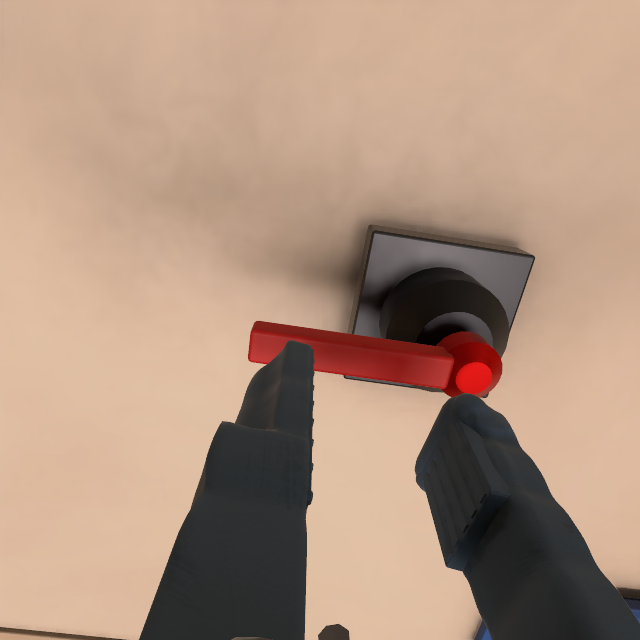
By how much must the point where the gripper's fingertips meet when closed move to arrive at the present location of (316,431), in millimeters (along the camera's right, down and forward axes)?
(3, 58, 162)

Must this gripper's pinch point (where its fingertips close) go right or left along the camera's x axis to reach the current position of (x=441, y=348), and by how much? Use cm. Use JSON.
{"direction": "right", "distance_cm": 6.1}

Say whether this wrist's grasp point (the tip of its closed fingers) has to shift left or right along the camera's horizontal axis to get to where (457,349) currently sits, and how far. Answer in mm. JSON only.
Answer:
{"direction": "right", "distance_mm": 67}

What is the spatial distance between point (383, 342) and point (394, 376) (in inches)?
0.62

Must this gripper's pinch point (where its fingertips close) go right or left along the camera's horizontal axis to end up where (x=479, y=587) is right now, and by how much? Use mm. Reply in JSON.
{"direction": "right", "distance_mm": 45}

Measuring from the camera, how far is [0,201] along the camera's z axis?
0.827 ft

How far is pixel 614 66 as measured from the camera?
8.94 inches

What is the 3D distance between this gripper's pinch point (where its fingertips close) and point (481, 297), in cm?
11.6

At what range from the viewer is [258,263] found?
0.872 ft

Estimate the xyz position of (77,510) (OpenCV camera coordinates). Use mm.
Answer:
(-191, 150, 338)

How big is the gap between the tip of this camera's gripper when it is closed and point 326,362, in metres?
0.039

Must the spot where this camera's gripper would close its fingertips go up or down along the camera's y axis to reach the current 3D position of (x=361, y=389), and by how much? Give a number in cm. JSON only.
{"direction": "down", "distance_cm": 2.5}

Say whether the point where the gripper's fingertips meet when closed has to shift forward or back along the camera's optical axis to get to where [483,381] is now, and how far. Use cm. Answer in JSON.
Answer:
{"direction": "forward", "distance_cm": 4.1}

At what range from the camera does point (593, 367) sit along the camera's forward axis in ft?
0.958

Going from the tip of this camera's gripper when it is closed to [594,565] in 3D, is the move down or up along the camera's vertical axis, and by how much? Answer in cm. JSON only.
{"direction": "down", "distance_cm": 2.8}

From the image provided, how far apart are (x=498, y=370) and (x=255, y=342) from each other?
0.357 feet

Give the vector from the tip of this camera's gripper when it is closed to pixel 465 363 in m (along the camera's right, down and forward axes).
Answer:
(0.069, -0.004, 0.039)

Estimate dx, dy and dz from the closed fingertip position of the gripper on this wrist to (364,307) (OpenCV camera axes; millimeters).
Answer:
(32, -31, 102)

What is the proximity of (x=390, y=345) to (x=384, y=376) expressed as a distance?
0.046 feet

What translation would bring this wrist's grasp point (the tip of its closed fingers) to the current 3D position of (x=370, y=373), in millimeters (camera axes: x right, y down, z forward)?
(28, 0, 40)
